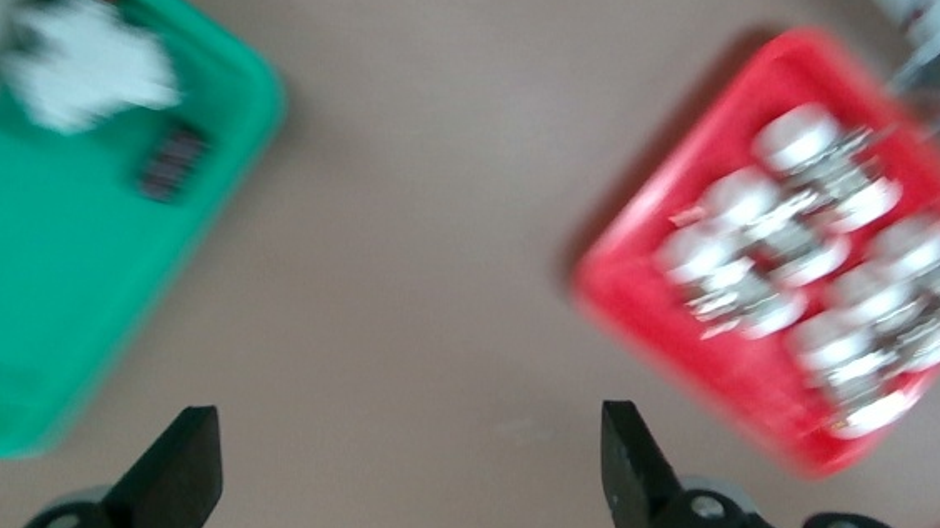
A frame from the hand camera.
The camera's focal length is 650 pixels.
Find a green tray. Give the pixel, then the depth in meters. (35,315), 0.443 meters
